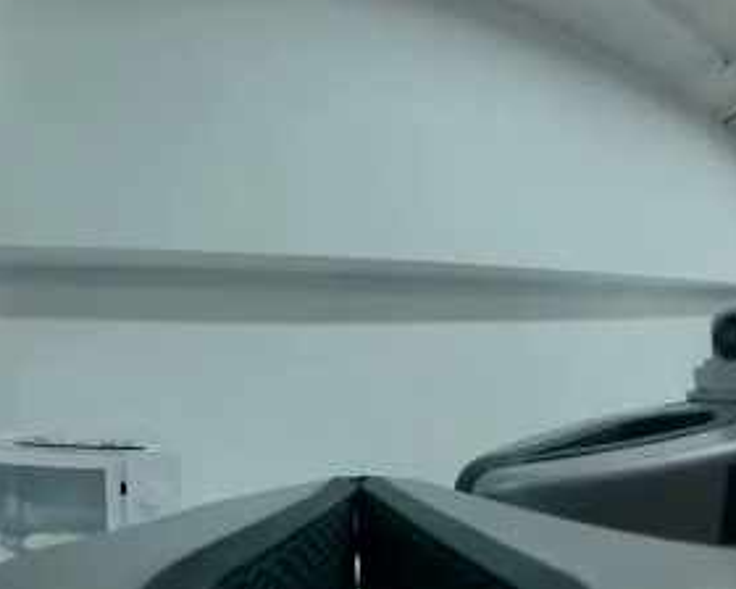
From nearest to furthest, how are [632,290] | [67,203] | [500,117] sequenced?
[67,203], [500,117], [632,290]

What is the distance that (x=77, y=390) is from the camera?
0.911m

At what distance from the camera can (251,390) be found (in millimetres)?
1075

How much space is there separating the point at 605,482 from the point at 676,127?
3.369 m

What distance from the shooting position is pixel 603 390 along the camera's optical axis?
1.520 metres

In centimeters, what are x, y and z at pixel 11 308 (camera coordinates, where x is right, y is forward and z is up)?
(-100.4, 89.7, -4.4)

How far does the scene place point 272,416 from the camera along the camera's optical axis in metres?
1.074

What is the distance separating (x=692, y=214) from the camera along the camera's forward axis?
6.599 feet

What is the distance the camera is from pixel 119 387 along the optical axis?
954 millimetres

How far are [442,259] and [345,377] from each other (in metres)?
0.477

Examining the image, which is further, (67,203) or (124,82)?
(124,82)

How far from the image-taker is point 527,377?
1404mm

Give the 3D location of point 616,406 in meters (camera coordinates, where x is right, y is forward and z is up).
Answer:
(1.075, 1.527, -0.488)

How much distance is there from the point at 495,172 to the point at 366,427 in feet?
3.428

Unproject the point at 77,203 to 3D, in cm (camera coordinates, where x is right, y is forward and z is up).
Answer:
(-76.5, 89.5, 23.8)

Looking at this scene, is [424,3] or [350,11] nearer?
[350,11]

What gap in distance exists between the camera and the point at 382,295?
1.298 metres

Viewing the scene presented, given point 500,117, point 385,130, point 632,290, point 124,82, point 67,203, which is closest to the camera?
point 67,203

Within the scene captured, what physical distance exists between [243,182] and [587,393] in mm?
1506

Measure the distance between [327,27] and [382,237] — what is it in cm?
93.0

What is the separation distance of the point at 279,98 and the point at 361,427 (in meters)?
1.079

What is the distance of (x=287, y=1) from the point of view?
1.360 m

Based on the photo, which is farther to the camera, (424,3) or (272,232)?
(424,3)
